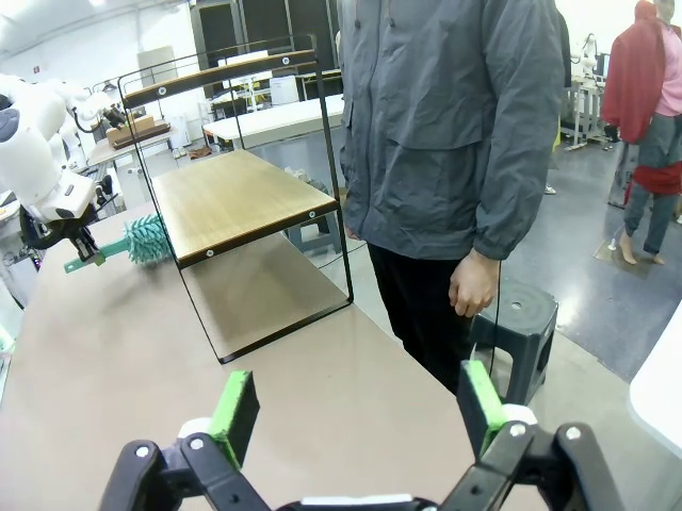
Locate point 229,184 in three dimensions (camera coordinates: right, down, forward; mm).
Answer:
(-172, -128, 570)

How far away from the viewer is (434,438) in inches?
13.88

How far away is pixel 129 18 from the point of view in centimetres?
429.5

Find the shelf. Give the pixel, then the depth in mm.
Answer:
(240,197), 514 mm

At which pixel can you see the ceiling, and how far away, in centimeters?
(65, 22), 362.4 centimeters

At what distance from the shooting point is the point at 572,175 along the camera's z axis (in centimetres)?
274.4

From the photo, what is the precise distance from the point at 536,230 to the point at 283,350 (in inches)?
80.96

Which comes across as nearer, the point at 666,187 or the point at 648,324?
the point at 648,324

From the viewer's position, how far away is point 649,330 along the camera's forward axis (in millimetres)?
1279

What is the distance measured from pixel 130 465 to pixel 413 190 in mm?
586

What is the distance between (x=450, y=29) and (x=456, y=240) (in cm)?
33.9

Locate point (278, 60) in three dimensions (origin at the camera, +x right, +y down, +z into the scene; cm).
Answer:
(-6.3, -21.2, 35.0)

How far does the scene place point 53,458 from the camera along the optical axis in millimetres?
345

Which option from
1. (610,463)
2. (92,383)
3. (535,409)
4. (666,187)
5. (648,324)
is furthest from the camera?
(666,187)

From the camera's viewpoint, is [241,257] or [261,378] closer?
[261,378]

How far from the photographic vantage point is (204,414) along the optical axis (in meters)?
0.408

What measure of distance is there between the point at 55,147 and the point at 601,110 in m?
3.158

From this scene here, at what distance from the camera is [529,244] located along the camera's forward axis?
198.0cm

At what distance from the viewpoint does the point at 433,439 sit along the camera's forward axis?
13.88 inches
